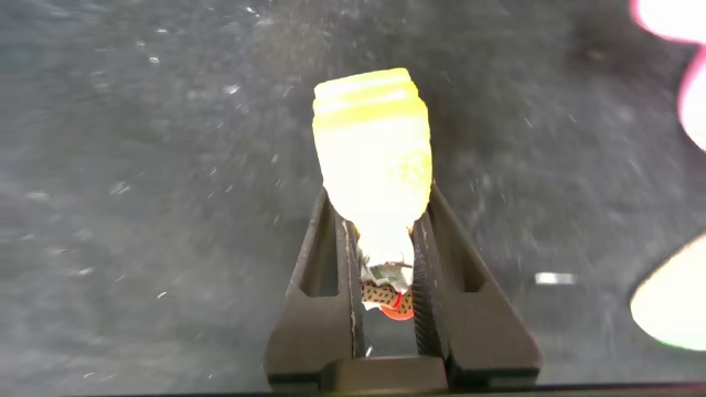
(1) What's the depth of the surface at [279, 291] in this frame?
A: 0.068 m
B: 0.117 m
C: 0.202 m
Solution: C
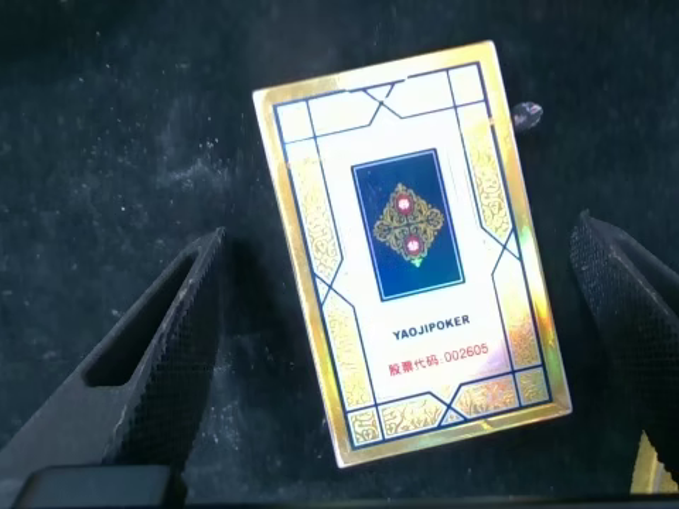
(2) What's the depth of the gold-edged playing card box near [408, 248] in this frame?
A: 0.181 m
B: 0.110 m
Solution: B
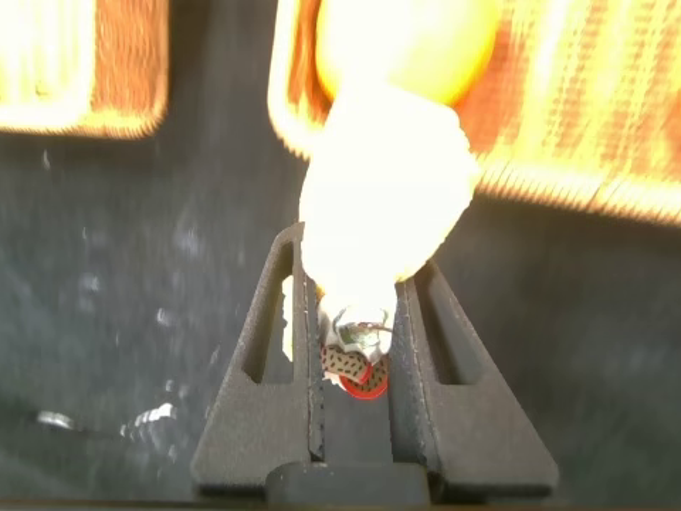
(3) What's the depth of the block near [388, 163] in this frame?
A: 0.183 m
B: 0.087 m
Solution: B
